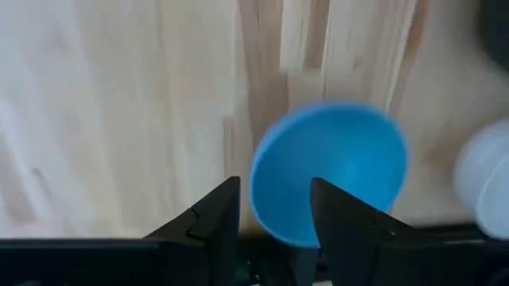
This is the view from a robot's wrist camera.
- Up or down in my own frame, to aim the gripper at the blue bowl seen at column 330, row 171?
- down
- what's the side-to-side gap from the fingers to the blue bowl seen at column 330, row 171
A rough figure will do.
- 73 millimetres right
